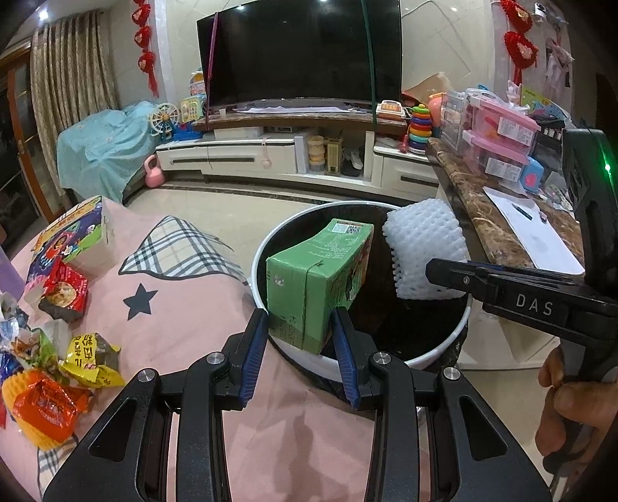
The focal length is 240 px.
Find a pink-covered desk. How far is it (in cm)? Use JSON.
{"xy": [185, 328], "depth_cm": 19.1}
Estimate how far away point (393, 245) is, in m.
0.173
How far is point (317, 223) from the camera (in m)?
0.274
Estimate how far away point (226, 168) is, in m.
1.381
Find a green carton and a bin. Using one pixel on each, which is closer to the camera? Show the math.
Green carton: at (320, 270), depth ≈ 9.9 cm
Bin: at (270, 246), depth ≈ 23.3 cm
Comparison: 9.9 < 23.3
Answer: green carton
